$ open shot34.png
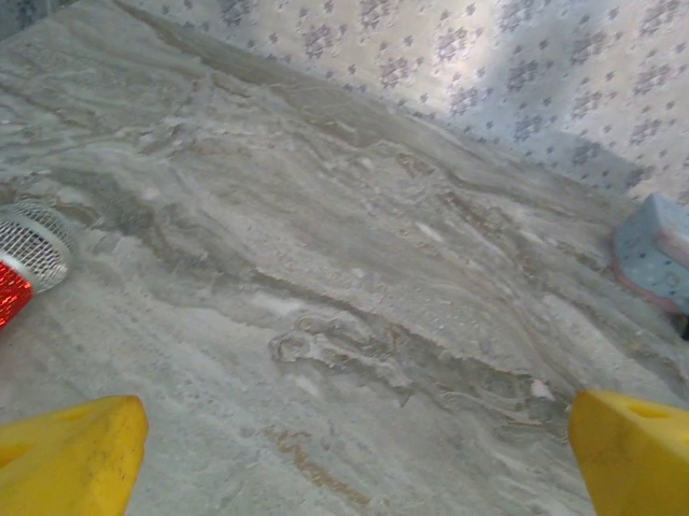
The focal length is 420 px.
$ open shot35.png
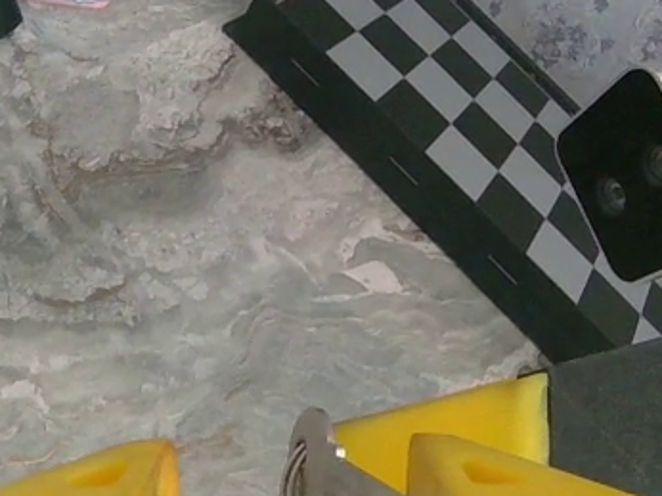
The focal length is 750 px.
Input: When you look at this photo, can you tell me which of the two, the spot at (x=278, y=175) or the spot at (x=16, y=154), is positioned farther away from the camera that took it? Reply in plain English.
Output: Checking the spot at (x=278, y=175) against the spot at (x=16, y=154), the farther from the camera turns out to be the spot at (x=278, y=175).
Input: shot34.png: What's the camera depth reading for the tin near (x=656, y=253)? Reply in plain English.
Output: Measured from the camera, the tin near (x=656, y=253) is 0.477 metres away.
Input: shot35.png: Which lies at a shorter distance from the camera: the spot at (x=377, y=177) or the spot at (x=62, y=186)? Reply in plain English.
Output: Depth-wise, of the spot at (x=377, y=177) and the spot at (x=62, y=186), the nearer is the spot at (x=62, y=186).
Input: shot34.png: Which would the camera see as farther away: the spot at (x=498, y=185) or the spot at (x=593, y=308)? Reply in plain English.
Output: Seen from the camera, of the spot at (x=498, y=185) and the spot at (x=593, y=308) the further one is the spot at (x=498, y=185).
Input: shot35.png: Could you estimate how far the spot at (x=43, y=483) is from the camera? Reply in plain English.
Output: The depth of the spot at (x=43, y=483) is 0.078 metres.
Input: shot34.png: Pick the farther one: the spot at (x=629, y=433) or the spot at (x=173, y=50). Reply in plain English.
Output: As for the spot at (x=629, y=433) and the spot at (x=173, y=50), the farther away is the spot at (x=173, y=50).
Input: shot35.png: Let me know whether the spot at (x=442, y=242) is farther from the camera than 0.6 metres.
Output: No
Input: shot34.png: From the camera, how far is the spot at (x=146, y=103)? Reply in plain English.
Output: In camera coordinates, the spot at (x=146, y=103) has a depth of 0.406 metres.
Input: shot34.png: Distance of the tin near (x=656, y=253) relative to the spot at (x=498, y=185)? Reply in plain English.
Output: Straight-line distance, the spot at (x=498, y=185) to the tin near (x=656, y=253): 0.199 metres.
